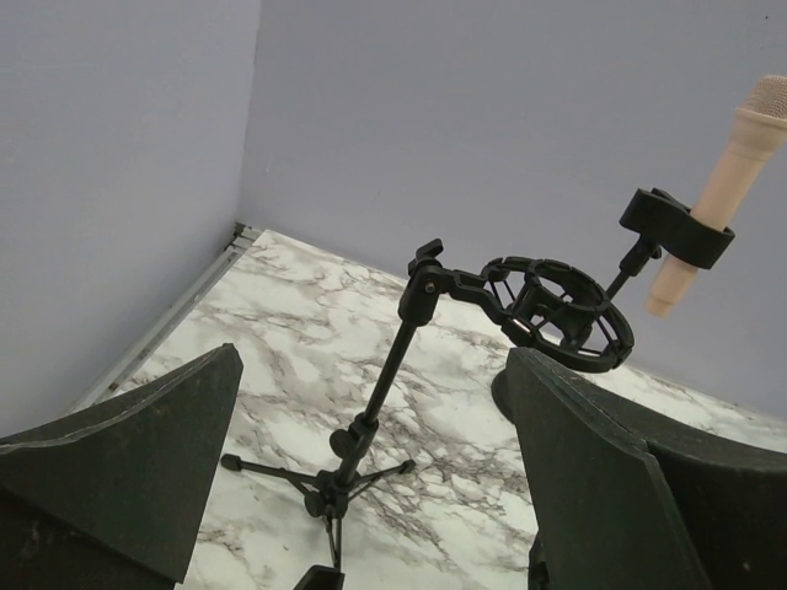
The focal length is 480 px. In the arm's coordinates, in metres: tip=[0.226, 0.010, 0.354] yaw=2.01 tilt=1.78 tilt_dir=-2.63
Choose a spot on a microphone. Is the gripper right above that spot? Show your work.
Microphone: pixel (758, 134)
Going straight down, the gripper lands: below the image
Error right in the image ≈ 0.308 m
Error up in the image ≈ 0.300 m
Image right, in the arm's axes = (cos(yaw), sin(yaw)) = (cos(2.01), sin(2.01)) = (-0.425, 0.905)
Image up, in the arm's axes = (-sin(yaw), cos(yaw)) = (-0.905, -0.425)
Move = error right × image right + error up × image up = 0.308 × (-0.425, 0.905) + 0.300 × (-0.905, -0.425) = (-0.402, 0.151) m
Goal = tip + move = (0.226, 0.010) + (-0.402, 0.151) = (-0.176, 0.161) m
Distance to move = √((-0.402)² + 0.151²) = 0.429 m
Lined up (within 0.02 m)? 0.429 ≥ 0.02, so no
